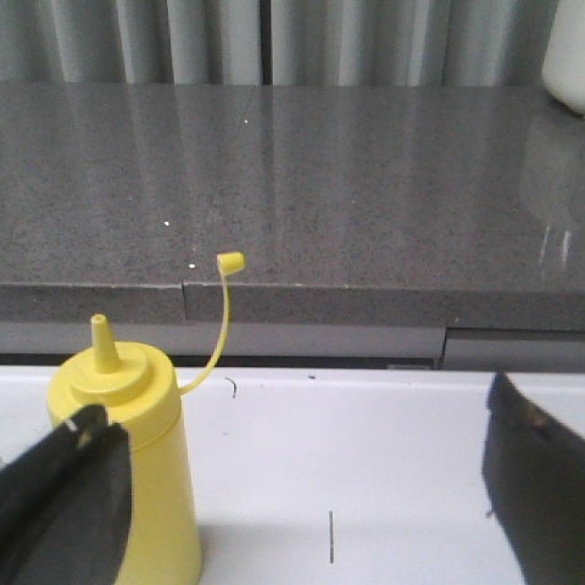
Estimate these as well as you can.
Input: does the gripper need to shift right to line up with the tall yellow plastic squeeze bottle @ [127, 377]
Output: no
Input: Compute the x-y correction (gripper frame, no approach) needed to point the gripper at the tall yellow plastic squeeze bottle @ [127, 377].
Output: 8.1 centimeters left, 7.2 centimeters down
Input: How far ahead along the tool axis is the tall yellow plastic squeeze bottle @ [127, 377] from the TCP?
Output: 15.0 centimeters
